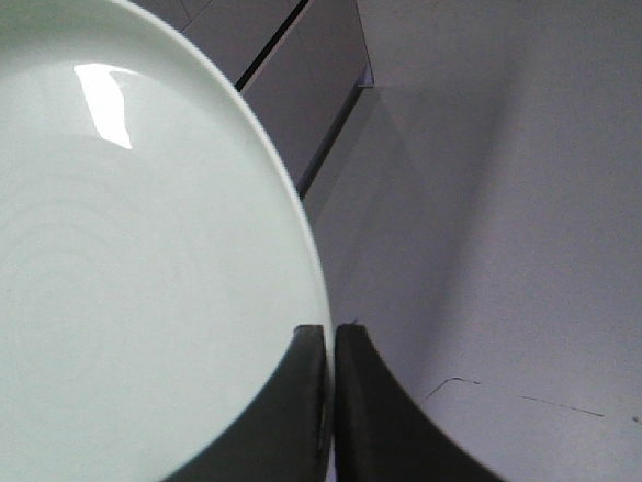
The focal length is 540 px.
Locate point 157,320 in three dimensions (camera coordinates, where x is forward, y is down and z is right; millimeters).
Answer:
(177, 25, -53)

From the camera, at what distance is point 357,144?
5.809ft

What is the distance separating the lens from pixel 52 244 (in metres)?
0.184

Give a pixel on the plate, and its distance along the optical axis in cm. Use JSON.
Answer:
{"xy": [124, 268], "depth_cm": 18.0}

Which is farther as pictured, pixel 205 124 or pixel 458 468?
pixel 205 124

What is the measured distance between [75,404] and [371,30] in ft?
7.618

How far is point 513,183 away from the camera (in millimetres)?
1424

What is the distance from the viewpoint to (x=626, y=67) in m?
1.599

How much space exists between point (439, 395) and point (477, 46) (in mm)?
1361

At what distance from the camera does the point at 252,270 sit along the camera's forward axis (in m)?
0.169

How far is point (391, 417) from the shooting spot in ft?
0.264

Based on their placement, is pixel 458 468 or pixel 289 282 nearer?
pixel 458 468

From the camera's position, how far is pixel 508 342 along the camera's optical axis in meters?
1.123

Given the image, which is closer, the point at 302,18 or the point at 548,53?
the point at 302,18

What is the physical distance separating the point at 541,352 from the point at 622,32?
47.87 inches

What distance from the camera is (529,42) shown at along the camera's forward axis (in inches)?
72.95

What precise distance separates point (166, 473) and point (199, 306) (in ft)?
0.162

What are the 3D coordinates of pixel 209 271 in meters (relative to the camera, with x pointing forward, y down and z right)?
(0.174, 0.010, -0.036)
